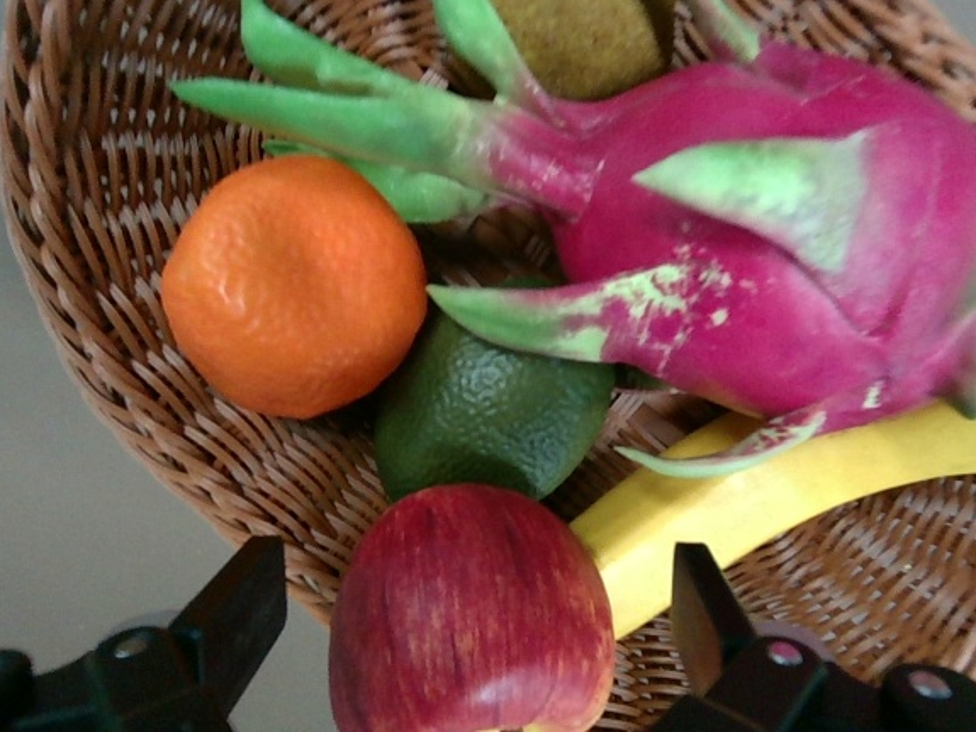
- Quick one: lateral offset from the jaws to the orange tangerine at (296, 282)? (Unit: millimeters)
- left 43 millimeters
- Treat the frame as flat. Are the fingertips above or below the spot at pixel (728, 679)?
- above
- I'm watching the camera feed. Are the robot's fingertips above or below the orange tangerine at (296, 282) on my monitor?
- below
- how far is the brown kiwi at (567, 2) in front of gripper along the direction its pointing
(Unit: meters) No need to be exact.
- 0.02 meters
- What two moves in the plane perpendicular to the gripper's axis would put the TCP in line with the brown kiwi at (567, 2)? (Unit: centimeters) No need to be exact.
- right 2 centimeters, up 15 centimeters
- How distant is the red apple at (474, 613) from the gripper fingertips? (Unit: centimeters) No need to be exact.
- 2 centimeters
